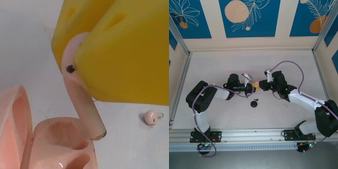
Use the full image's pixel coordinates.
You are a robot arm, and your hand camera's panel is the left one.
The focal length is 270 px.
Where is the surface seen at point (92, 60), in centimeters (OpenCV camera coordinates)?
(0.2, -0.5, 6.2)

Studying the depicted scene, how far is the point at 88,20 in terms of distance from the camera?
0.262 ft

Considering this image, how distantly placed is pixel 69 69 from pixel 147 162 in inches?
8.55

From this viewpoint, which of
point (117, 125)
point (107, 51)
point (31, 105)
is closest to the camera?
point (107, 51)

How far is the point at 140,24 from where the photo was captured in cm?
5.5

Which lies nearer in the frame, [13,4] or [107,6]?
[107,6]

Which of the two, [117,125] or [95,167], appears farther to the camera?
[117,125]

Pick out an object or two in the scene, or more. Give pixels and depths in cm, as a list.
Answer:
- pale pink earbud [86, 99]: 7.5 cm

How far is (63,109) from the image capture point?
10.80 inches

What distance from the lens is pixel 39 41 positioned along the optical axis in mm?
362

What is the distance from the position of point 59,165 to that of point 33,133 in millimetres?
18

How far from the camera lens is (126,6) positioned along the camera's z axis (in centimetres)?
6.2

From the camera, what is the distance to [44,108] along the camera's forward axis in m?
0.264

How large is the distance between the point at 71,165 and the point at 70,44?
0.116 ft

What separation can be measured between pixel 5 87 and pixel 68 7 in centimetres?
19.7

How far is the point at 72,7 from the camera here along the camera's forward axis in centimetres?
8.5

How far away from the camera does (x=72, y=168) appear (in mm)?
79

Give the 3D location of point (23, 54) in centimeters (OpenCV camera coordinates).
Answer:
(-7.5, -3.7, 32.4)
